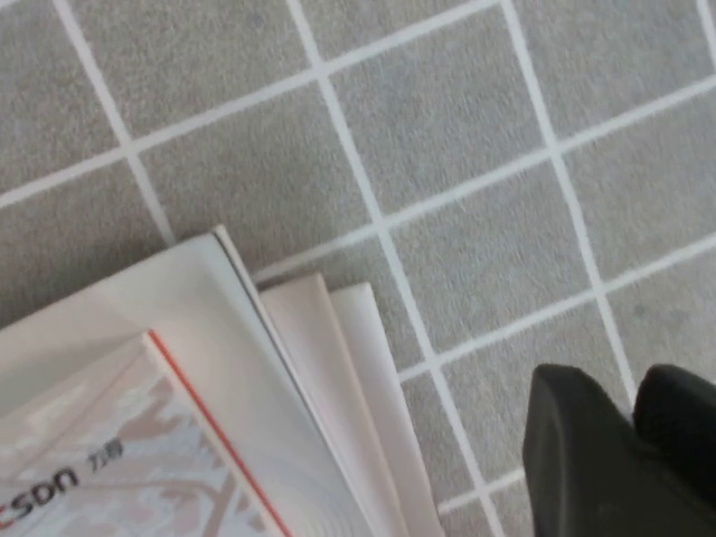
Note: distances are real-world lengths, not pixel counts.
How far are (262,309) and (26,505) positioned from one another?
0.059 meters

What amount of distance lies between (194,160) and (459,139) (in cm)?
6.4

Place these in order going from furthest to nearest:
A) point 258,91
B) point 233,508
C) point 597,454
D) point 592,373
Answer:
point 592,373 > point 258,91 > point 233,508 > point 597,454

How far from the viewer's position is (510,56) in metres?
0.166

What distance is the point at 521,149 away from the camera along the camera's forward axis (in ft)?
0.557

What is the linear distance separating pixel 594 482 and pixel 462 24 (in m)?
0.122

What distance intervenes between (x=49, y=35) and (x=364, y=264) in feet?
0.291

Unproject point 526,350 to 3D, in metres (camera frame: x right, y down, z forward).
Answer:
(0.046, 0.019, 0.178)

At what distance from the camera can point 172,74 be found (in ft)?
0.515

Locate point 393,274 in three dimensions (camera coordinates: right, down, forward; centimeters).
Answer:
(1.1, -0.1, 17.1)

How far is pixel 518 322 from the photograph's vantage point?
0.177 m

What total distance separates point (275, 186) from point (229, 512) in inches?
2.94

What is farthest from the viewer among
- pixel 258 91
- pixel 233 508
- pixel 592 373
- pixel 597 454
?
pixel 592 373

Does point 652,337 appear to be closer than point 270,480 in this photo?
No

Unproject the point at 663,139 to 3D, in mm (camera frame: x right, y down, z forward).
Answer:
(79, -35, 174)

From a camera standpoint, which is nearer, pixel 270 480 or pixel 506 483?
pixel 270 480

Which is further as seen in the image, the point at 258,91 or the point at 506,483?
the point at 506,483

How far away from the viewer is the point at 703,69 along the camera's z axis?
172mm

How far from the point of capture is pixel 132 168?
159 mm

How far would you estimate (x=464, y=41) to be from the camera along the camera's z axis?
0.537ft

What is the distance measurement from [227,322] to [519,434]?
0.288 ft

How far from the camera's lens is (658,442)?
0.109m

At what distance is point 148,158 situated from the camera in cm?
15.9
